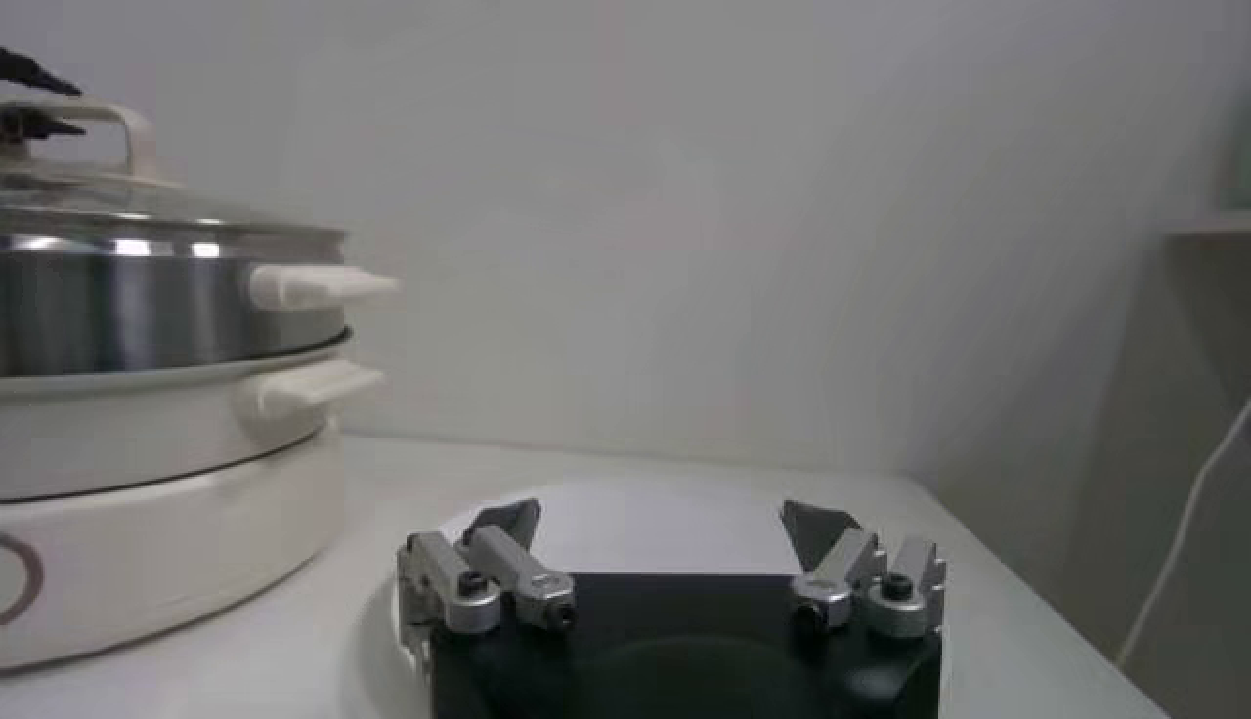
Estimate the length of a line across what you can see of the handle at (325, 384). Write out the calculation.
True span ≈ 8.5 cm
Edge pixels: (243, 402), (381, 373)
Span in the image = √((381 − 243)² + (402 − 373)²) = 141 px
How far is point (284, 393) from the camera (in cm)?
34.6
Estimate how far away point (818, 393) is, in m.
0.669
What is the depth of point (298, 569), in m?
0.416
